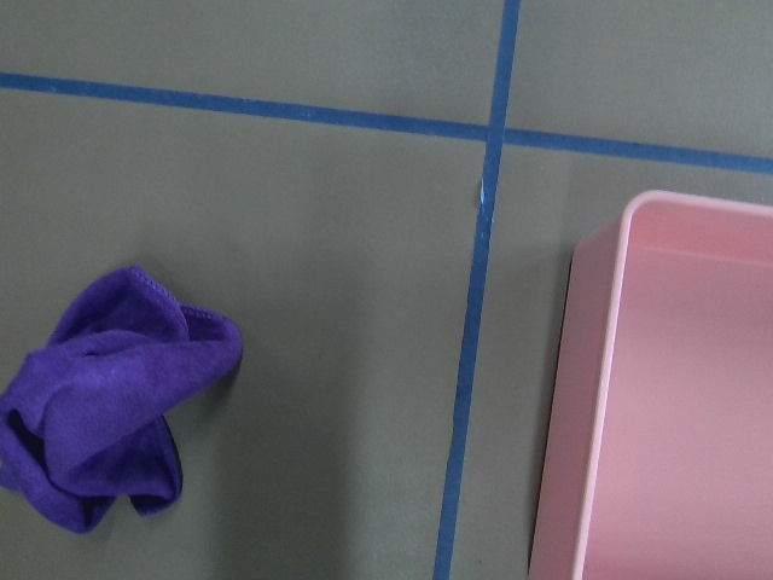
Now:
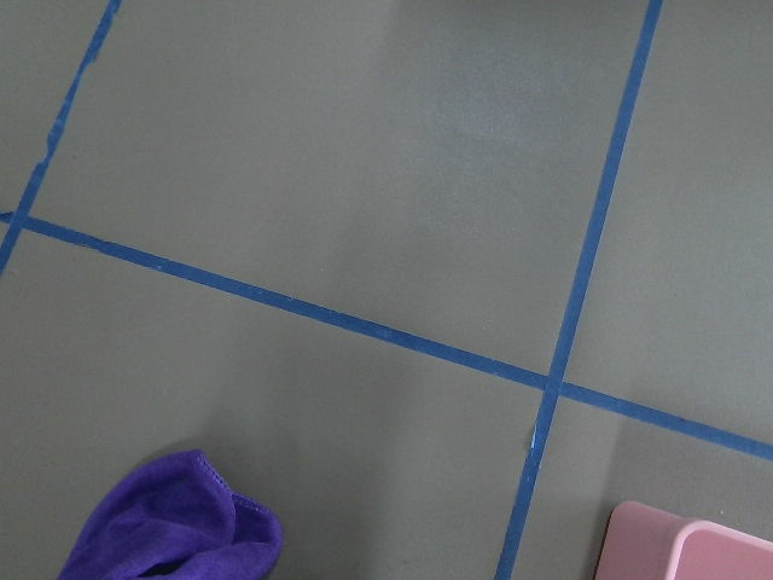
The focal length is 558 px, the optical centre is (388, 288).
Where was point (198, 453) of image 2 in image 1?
[132, 267]
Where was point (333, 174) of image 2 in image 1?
out of view
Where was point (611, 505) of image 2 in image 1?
[572, 245]
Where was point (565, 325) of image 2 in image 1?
[500, 68]
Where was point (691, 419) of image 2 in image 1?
[646, 143]
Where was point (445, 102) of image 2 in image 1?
out of view
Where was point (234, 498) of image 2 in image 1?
[183, 308]
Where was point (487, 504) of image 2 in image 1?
[443, 268]
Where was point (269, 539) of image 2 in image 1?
[225, 337]
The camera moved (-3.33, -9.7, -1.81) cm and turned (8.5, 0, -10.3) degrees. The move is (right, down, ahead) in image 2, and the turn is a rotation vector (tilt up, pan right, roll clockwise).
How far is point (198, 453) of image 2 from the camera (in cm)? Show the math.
In image 1: (132, 267)
Lens distortion: small
Without the rotation = (132, 267) rotated by (-8.5, 0, 10.3) degrees = (133, 304)
Shift in y = 304 − 453 = -149 px
Pixels from centre = 304 − 288 = 16 px
Depth = (focal length × move down − pixels from centre × move ahead) ÷ shift = (558 × (-9.7) − 16 × (-1.81)) ÷ (-149) = (-5412.6 − (-28.96)) ÷ (-149) = -5383.64 ÷ (-149) = 36.1 cm
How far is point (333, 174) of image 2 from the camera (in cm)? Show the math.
In image 1: out of view, so can't triangulate
Depth ≈ 40.9 cm
